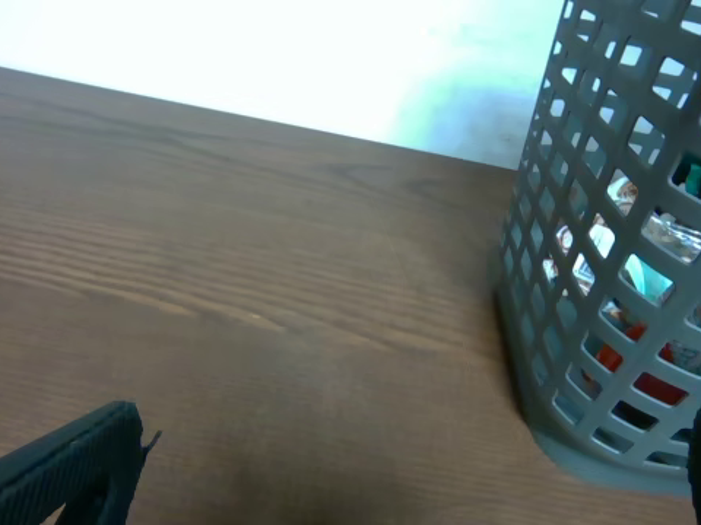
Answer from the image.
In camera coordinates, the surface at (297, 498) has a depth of 24 centimetres.
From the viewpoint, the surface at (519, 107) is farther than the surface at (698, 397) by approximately 38 centimetres.
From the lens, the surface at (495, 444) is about 28 centimetres away.
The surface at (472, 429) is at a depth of 29 centimetres.
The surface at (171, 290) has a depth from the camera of 34 centimetres.
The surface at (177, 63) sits 58 centimetres from the camera.
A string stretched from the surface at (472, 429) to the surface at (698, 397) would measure 13 centimetres.
